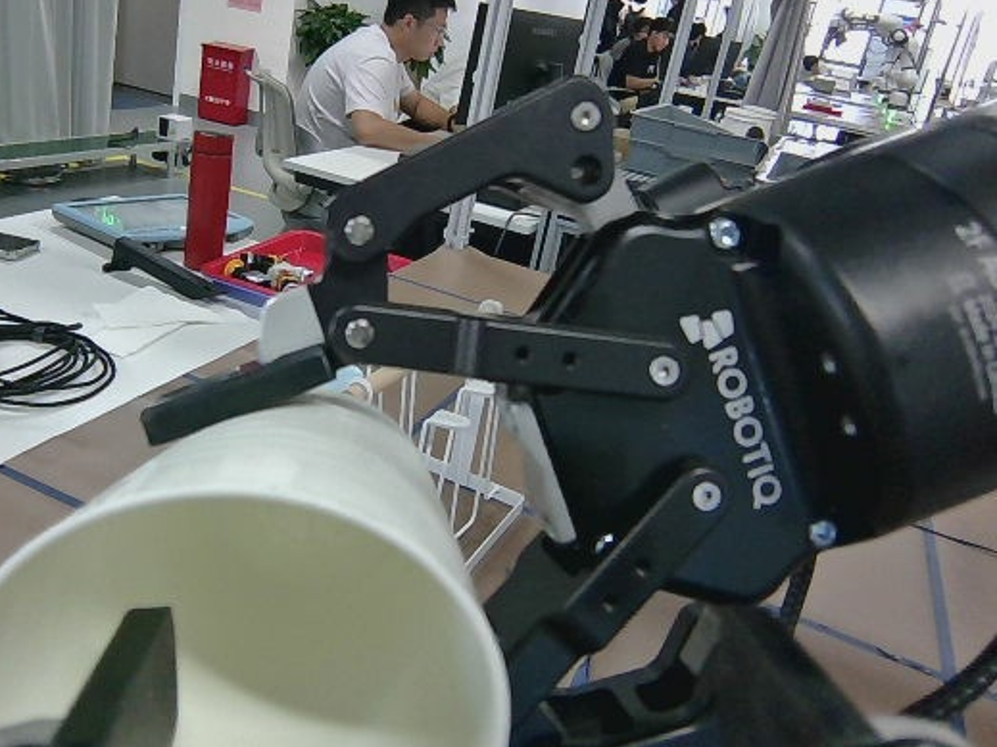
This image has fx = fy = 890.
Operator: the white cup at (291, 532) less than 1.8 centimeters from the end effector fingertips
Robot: No
